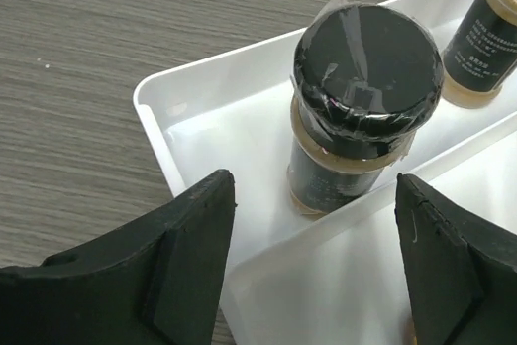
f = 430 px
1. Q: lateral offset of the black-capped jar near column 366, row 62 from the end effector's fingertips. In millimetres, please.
14 mm right
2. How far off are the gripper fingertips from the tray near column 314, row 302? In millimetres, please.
Roughly 62 mm
